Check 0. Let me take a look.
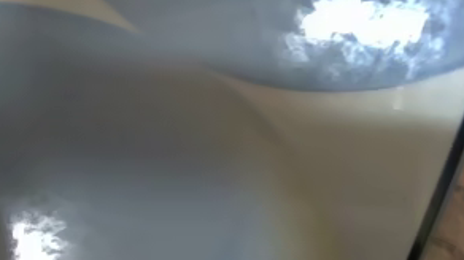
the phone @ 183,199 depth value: 0.071 meters
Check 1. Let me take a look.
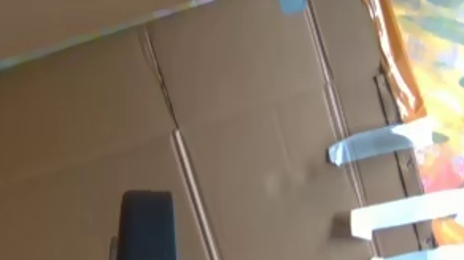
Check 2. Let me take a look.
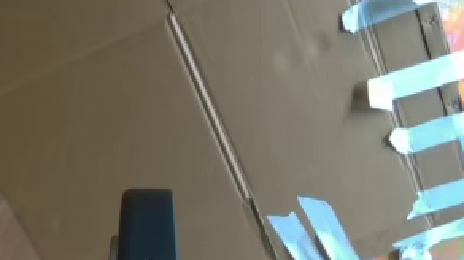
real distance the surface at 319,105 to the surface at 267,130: 0.102 meters
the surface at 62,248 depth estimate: 0.994 meters
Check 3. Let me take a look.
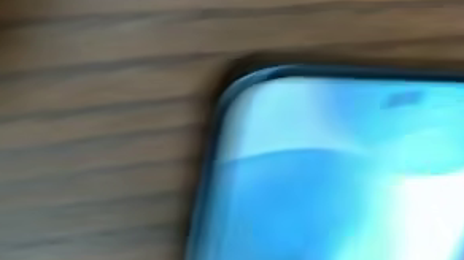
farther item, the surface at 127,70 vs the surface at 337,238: the surface at 337,238
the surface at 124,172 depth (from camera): 0.096 meters
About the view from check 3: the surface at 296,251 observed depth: 0.114 meters
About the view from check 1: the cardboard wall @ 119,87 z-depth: 0.966 meters
